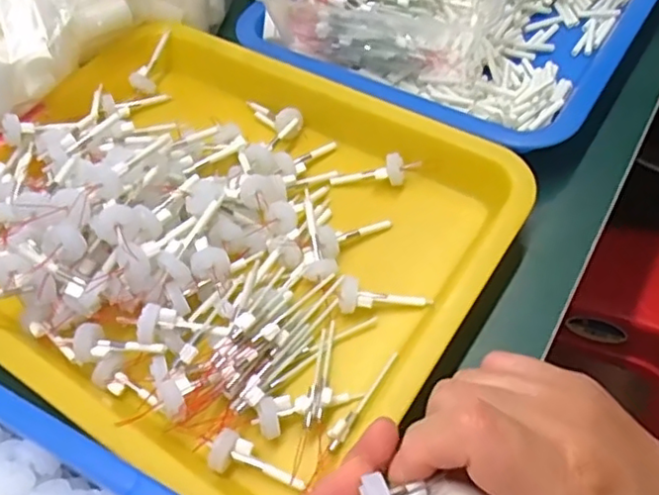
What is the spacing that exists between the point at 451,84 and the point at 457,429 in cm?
29.4

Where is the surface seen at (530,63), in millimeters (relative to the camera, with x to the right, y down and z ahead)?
(145, -132, 456)

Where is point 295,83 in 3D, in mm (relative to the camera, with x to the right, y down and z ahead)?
(-24, -113, 437)

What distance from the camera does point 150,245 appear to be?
1.096ft

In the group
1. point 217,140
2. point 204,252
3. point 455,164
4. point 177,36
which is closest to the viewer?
point 204,252

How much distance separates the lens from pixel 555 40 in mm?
476

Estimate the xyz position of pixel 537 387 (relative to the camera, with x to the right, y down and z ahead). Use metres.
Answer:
(0.079, 0.053, 0.240)

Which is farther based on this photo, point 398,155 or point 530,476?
point 398,155

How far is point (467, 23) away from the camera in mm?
483

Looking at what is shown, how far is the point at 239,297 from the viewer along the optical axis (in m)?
0.352

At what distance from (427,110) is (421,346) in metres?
0.166

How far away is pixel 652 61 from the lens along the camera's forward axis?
44.8 centimetres

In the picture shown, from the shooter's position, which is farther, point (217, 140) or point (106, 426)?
point (217, 140)

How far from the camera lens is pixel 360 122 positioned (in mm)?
423

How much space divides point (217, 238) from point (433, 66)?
20.6cm

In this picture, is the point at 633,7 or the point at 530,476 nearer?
the point at 530,476

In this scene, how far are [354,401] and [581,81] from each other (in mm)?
268

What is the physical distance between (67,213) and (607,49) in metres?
0.371

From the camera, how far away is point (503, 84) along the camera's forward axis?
43.8 cm

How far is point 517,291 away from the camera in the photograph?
366mm

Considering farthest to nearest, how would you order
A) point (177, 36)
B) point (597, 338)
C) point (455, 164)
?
1. point (597, 338)
2. point (177, 36)
3. point (455, 164)

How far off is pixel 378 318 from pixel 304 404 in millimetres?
71

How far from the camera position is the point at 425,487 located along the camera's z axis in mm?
230
